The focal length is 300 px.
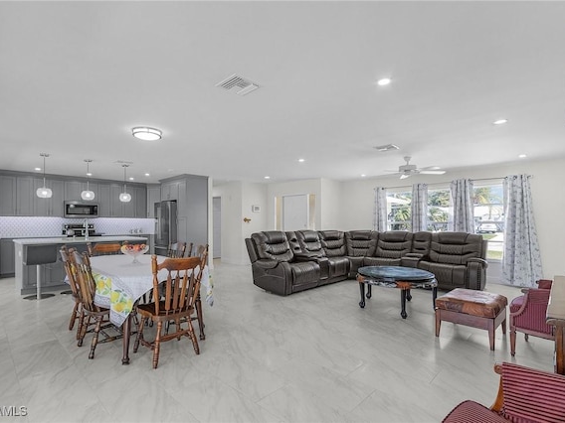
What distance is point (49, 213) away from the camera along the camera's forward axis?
7243 millimetres

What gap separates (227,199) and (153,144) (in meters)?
4.84

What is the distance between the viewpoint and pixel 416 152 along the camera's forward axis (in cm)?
510

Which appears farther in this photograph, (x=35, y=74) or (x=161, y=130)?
(x=161, y=130)

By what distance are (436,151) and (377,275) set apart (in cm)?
237

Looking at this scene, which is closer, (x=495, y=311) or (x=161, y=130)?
(x=495, y=311)

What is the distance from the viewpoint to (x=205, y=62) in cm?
214

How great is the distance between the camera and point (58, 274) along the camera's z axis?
5437 millimetres

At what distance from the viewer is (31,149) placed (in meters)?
4.66

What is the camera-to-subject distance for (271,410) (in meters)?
2.04

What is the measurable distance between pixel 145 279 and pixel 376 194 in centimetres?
664

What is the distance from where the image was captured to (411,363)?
2711 millimetres

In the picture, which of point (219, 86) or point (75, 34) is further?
point (219, 86)

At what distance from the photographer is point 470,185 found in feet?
22.1

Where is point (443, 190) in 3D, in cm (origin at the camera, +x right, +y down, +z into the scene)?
(388, -52, 731)

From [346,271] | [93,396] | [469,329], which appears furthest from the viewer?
[346,271]

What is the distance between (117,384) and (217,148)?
3361 millimetres

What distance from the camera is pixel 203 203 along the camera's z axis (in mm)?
7770

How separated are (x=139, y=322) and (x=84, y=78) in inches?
92.9

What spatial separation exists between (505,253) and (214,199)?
26.5ft

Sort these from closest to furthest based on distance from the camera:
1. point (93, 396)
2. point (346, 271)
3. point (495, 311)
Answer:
point (93, 396) < point (495, 311) < point (346, 271)

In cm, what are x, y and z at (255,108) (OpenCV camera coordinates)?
(-28, -105, 304)

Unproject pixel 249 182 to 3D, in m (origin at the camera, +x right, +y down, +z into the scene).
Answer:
(-1.00, -0.87, 8.82)
